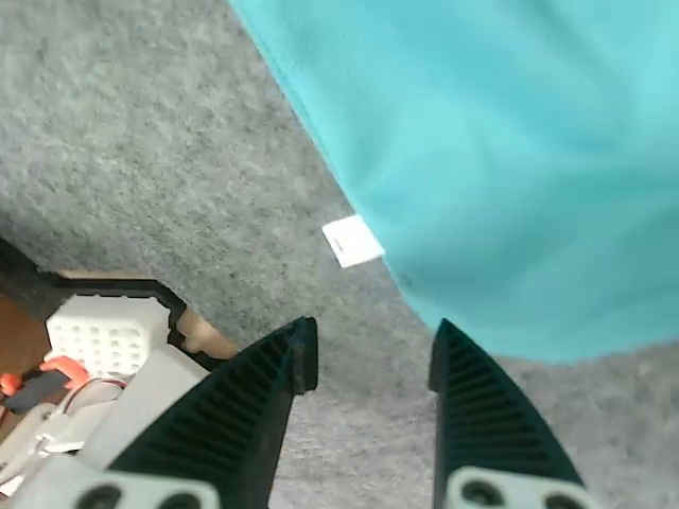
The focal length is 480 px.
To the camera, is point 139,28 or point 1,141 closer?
point 139,28

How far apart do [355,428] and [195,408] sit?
154 mm

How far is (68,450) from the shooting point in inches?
7.43

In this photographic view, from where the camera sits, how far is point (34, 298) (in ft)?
0.751

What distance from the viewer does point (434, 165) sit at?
5.40 inches

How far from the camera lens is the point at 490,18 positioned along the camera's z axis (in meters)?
0.111

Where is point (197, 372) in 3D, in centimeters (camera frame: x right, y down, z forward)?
(-6.3, 4.9, 19.9)

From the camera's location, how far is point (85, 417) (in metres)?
0.200

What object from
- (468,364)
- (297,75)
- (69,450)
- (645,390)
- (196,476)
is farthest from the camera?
(69,450)

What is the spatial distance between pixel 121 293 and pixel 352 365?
10.6cm

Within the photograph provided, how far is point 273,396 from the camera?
0.102 metres

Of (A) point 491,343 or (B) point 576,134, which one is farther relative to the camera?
(A) point 491,343

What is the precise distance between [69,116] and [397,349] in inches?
5.65

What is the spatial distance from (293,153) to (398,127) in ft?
0.112

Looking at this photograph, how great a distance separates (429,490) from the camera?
0.252m

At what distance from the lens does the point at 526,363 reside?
0.176 meters

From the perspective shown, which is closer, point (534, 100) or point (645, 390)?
point (534, 100)

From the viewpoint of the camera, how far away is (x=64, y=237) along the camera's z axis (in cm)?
20.1

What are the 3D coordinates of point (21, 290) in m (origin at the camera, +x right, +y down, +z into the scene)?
(-0.156, 0.017, 0.228)

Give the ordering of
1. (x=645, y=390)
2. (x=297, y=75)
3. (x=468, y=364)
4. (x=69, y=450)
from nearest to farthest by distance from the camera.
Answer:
(x=468, y=364) < (x=297, y=75) < (x=645, y=390) < (x=69, y=450)

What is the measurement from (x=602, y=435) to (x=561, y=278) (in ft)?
0.270

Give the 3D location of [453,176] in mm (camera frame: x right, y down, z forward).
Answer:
(30, -23, 138)

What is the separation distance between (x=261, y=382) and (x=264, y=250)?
76 mm
